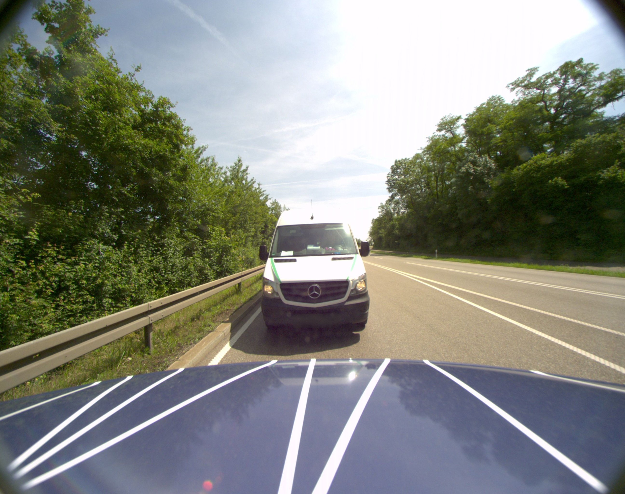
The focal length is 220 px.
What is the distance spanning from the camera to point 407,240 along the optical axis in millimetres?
51859

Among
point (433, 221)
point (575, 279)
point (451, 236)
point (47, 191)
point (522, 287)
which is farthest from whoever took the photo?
point (433, 221)

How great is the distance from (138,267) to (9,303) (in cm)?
257

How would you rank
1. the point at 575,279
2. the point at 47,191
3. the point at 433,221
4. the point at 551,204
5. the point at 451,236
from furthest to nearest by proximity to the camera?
the point at 433,221 → the point at 451,236 → the point at 551,204 → the point at 575,279 → the point at 47,191

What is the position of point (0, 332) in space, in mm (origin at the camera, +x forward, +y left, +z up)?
(3162, 4511, -1193)

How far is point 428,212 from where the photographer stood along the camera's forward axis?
42051 mm

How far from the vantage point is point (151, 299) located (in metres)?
6.23

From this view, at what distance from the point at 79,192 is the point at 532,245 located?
103 feet

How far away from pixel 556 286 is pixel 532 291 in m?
1.52

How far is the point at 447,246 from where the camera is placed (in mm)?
33698

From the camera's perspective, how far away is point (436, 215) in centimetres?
3417

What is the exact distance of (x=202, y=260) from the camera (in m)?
9.62

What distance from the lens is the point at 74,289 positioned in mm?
4320

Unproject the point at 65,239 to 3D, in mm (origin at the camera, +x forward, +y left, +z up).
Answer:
(4411, 4981, 201)

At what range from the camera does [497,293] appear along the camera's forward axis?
7.21 metres

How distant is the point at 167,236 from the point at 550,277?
15.9 m

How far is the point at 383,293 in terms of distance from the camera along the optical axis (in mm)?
7634

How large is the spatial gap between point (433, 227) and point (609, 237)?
22.6m

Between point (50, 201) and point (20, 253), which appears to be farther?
point (50, 201)

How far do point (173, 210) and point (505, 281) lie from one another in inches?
526

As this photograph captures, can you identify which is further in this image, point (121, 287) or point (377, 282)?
point (377, 282)

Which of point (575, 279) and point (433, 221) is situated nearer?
point (575, 279)

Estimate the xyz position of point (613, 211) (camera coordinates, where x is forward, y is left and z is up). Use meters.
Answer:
(14.92, -20.38, 2.55)
